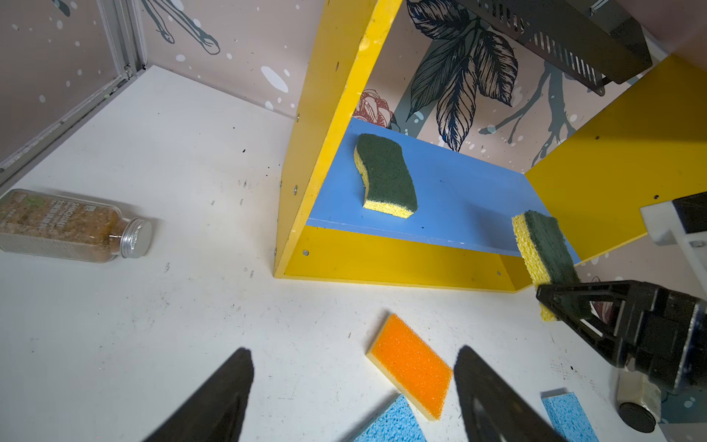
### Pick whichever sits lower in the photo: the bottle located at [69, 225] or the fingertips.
the fingertips

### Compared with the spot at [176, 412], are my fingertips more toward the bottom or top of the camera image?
top

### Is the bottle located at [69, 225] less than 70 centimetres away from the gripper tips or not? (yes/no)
yes

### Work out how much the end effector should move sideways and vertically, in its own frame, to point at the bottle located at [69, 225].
28.2 centimetres left / 3.3 centimetres down

